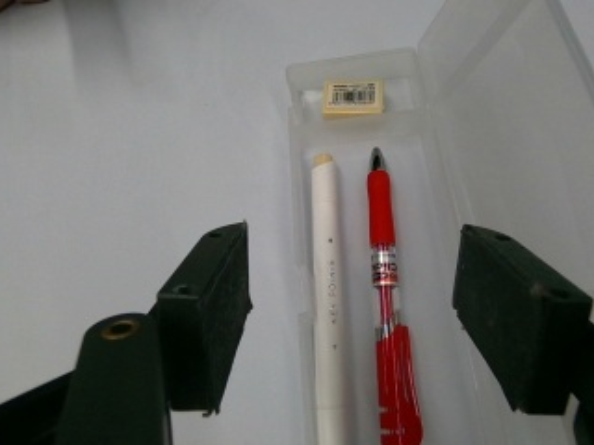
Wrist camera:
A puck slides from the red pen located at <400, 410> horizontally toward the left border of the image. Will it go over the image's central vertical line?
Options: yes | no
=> yes
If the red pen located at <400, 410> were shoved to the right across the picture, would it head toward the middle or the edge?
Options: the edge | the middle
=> the edge
